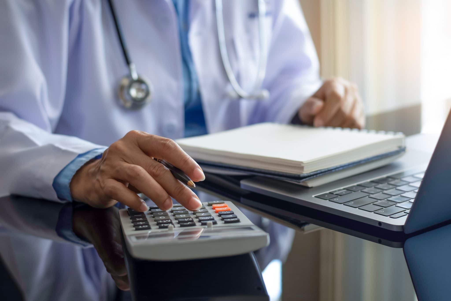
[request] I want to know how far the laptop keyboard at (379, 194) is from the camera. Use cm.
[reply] 57.8
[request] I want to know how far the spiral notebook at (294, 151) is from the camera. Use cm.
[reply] 64.9
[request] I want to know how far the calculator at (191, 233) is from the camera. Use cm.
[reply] 47.3
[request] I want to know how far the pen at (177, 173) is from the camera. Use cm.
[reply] 54.7
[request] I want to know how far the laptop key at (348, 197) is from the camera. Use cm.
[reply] 57.4
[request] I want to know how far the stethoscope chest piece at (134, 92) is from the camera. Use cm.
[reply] 87.6
